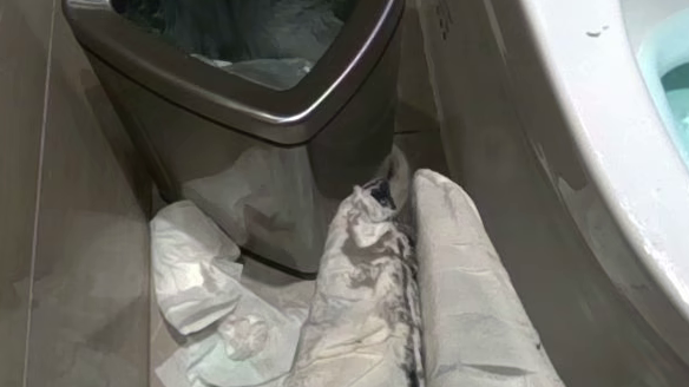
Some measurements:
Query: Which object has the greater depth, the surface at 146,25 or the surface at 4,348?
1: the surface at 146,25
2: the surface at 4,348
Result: 1
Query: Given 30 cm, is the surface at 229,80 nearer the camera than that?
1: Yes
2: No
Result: 2
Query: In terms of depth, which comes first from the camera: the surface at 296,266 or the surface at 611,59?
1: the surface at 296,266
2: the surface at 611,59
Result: 2
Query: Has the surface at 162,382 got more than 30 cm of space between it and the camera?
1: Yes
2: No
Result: 1
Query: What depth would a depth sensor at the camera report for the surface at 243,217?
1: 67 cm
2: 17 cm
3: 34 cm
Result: 1
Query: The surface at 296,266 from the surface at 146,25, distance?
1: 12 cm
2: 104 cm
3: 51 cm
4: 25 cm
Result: 4
